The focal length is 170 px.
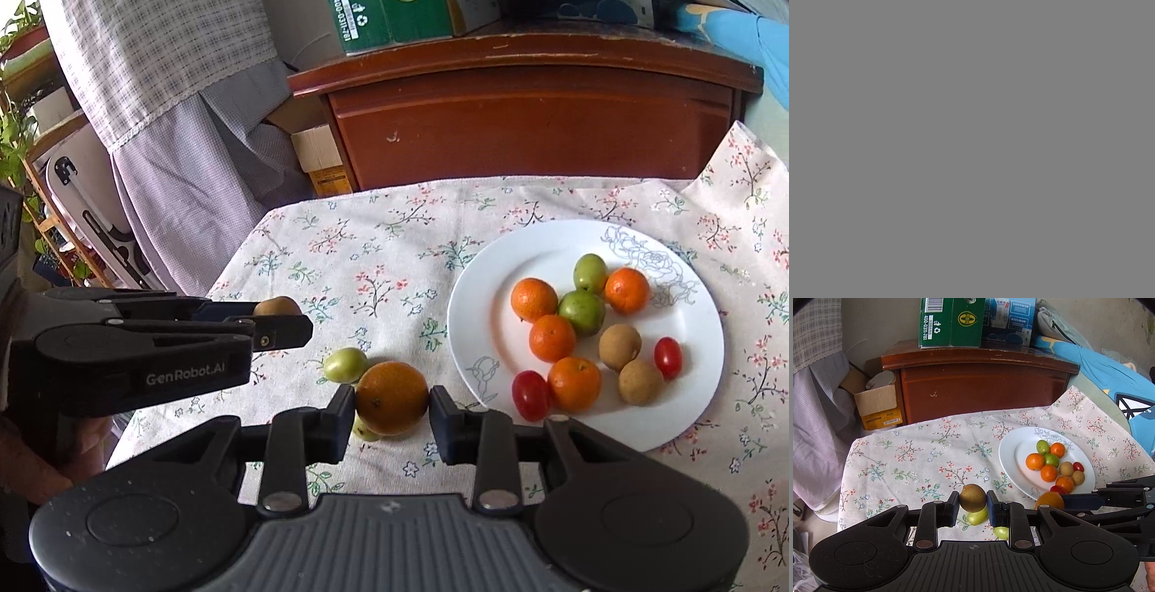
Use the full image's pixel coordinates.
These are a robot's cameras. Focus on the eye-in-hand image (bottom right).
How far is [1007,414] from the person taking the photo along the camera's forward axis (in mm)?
414

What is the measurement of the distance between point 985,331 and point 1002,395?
0.291 m

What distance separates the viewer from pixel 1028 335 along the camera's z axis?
449 millimetres

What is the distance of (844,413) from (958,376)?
0.326 meters

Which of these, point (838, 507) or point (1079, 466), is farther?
point (838, 507)

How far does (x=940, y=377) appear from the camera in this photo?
0.997 feet

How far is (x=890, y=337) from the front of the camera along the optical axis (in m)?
0.495

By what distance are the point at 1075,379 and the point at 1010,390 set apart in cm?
22.1

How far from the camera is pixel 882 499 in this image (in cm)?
22.3

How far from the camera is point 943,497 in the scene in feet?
0.791

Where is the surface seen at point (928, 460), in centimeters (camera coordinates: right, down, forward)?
(-8.1, 1.1, 29.1)

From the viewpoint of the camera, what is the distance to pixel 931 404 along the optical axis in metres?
0.338

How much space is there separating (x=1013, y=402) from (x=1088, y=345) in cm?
38.1

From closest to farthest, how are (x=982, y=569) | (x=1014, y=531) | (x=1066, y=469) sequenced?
(x=982, y=569)
(x=1014, y=531)
(x=1066, y=469)

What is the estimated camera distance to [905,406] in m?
0.326

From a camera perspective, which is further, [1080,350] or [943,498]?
[1080,350]

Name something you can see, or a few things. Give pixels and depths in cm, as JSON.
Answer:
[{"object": "brown round fruit", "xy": [972, 497], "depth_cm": 13.8}, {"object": "flowered table", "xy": [910, 461], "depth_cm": 28.6}, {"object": "green fruit", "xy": [977, 517], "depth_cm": 20.4}]

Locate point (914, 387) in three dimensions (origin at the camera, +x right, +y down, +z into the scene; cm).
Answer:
(-11.9, -13.1, 29.9)
